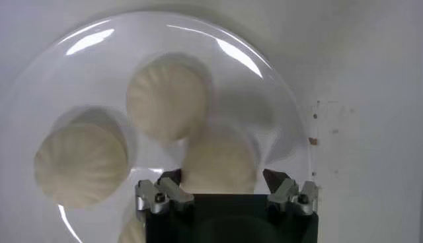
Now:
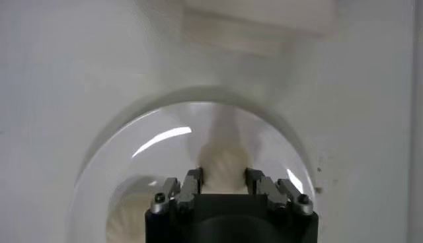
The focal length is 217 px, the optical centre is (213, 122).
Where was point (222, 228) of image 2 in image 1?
on the gripper
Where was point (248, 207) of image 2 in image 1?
on the gripper
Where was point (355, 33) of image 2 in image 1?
out of view
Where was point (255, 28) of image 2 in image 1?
out of view
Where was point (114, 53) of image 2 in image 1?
out of view
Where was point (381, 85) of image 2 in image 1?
out of view
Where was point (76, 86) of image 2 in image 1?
out of view
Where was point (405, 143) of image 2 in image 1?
out of view
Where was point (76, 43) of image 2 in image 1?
out of view
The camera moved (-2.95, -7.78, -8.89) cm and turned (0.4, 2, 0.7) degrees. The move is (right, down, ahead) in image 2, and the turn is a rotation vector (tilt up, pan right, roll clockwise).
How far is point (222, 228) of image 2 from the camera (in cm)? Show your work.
In image 1: it moves with the camera, so can't triangulate
Depth by eye ≈ 12.5 cm
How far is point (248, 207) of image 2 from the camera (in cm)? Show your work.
In image 1: it moves with the camera, so can't triangulate
Depth by eye ≈ 14.9 cm
